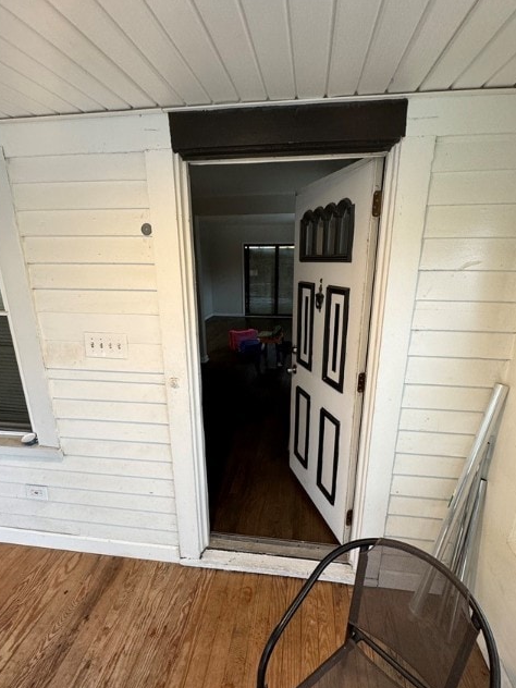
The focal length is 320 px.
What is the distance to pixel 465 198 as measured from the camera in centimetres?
123

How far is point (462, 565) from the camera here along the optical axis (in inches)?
53.0

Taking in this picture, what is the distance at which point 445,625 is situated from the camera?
871mm

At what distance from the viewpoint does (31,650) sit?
136 centimetres

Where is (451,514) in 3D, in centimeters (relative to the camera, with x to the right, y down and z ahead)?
(83, 73, 132)

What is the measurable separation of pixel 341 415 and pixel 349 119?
4.27 ft

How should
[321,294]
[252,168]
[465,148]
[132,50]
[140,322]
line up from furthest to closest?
[252,168] → [321,294] → [140,322] → [465,148] → [132,50]

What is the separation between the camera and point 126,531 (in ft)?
5.86

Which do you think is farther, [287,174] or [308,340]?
[287,174]

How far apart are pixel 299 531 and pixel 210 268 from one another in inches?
331

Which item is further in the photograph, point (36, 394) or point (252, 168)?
point (252, 168)

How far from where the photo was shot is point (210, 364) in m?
5.29

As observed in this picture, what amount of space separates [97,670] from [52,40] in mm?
2234

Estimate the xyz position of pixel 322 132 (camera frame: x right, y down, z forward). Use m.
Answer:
(0.25, -0.80, 1.28)

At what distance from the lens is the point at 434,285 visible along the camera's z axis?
1.30 metres

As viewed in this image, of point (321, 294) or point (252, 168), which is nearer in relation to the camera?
point (321, 294)

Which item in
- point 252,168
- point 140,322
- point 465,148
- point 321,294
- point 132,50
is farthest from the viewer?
point 252,168

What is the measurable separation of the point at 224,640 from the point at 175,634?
0.76 ft

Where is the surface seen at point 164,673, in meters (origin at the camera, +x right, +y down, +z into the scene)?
(-0.38, 1.37, 1.27)

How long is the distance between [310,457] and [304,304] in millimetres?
1013

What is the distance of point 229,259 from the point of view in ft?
30.6

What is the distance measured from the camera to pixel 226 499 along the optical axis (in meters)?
2.21

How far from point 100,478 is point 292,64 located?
1.99 m
